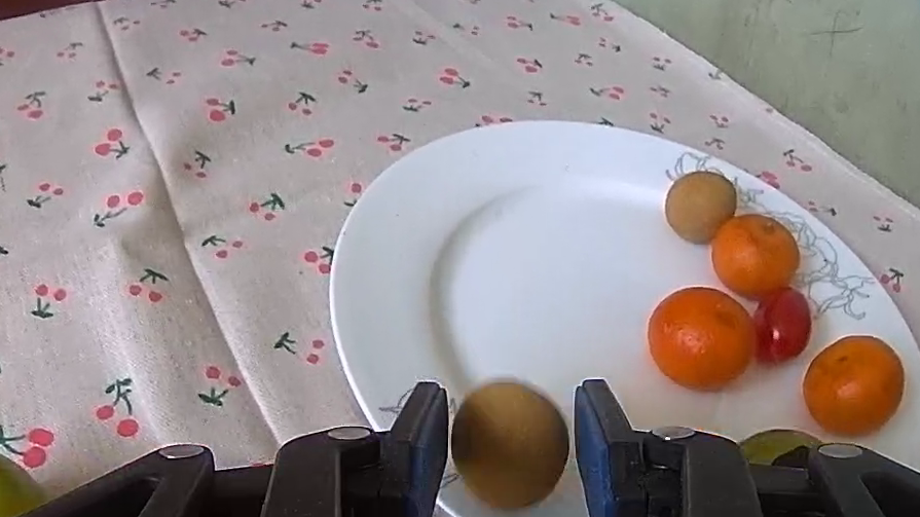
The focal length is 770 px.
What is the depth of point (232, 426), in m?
0.183
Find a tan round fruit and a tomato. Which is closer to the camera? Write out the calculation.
Tan round fruit: at (511, 448), depth: about 13.6 cm
Tomato: at (784, 314), depth: about 23.6 cm
Compare the depths: 13.6 < 23.6
Closer to the camera: tan round fruit
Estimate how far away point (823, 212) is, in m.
0.323
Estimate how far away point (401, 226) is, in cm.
24.1
